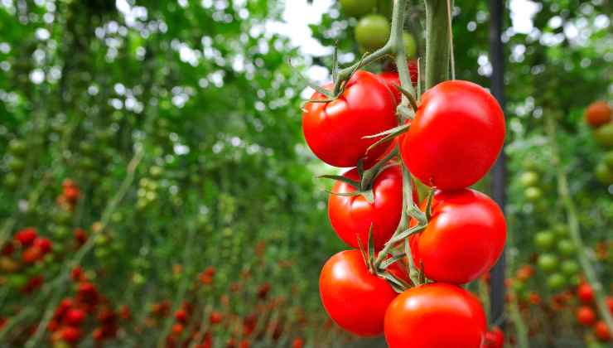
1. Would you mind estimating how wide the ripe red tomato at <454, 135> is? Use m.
0.076 meters
